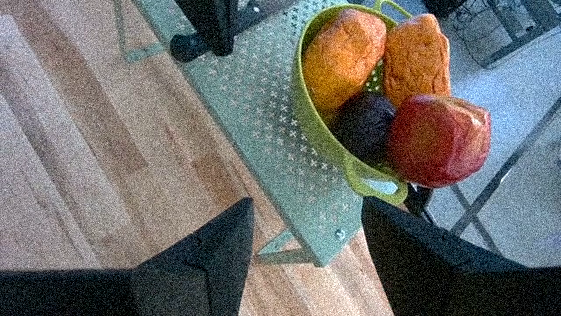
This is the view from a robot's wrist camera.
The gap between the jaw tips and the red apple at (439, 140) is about ten centimetres.
